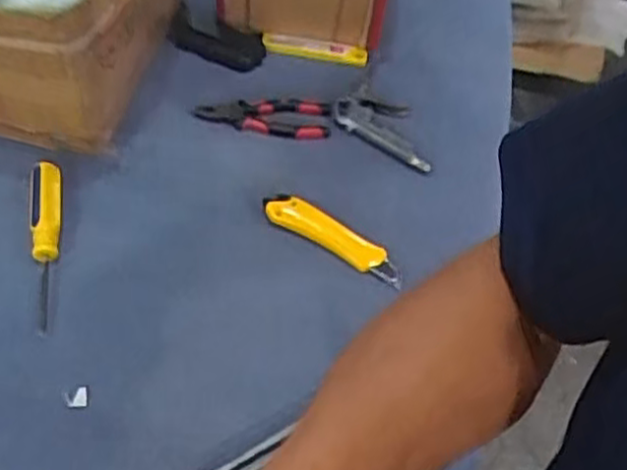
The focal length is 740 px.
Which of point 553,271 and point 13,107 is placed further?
point 13,107

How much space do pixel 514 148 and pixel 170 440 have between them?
1.307 ft

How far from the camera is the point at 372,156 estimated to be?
79.5 cm

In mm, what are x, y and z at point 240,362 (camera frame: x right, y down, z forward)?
(-66, 116, 668)

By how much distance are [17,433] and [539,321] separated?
0.459 m

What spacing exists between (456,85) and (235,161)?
332mm

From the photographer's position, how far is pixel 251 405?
65.2cm

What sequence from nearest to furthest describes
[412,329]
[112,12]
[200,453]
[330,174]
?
[412,329] → [200,453] → [112,12] → [330,174]

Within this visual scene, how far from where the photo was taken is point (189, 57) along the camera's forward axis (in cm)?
88.3

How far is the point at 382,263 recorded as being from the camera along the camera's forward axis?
75.0cm

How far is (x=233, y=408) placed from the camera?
64.9 centimetres

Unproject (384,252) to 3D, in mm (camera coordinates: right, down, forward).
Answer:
(71, 17, 749)

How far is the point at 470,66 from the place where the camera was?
1006mm

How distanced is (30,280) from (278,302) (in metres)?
0.242

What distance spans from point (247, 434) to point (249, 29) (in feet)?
1.503

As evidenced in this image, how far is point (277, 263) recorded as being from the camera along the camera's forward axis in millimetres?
736

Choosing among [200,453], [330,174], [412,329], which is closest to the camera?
[412,329]

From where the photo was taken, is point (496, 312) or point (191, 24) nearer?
point (496, 312)

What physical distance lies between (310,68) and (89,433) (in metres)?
0.481

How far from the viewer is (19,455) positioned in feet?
1.971

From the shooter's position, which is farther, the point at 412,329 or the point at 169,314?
the point at 169,314

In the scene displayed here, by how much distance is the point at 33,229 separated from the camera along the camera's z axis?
72.7 centimetres

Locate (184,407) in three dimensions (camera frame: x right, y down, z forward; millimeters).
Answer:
(-114, 152, 644)
